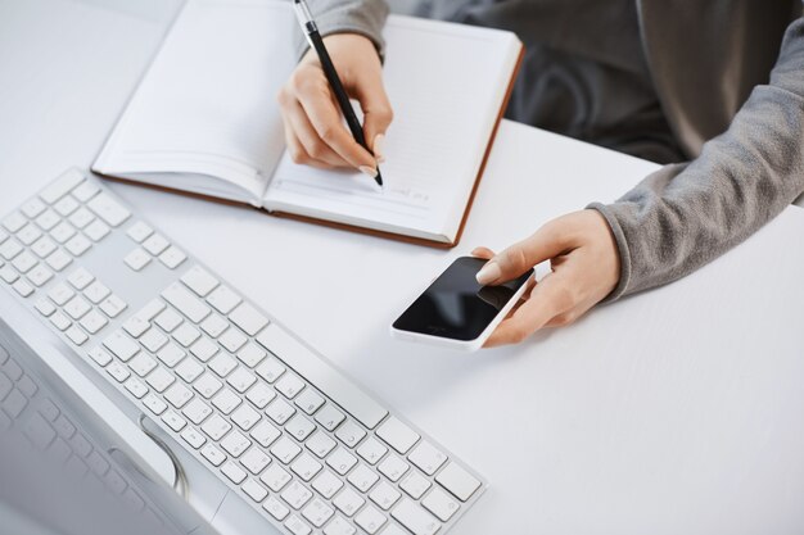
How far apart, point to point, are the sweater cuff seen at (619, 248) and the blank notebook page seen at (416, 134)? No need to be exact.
About 19cm, straight-line.
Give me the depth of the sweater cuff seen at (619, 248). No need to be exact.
Depth: 86cm.
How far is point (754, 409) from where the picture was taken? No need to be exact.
83cm.
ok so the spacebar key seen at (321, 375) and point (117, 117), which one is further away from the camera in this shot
Point (117, 117) is further away.
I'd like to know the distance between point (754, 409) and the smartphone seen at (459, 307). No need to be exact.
Roughly 20cm in a straight line.
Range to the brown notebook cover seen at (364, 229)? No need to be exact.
93cm or so.
